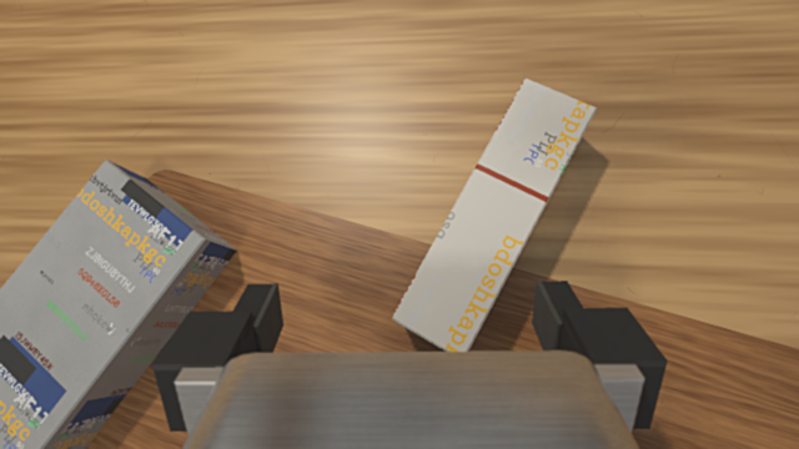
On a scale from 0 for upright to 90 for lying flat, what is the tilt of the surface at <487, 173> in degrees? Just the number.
90
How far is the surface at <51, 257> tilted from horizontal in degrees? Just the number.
0
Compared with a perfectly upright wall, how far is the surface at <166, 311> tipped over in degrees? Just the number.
0
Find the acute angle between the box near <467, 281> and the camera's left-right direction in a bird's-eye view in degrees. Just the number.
60
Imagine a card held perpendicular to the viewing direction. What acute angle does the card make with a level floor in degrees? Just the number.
15
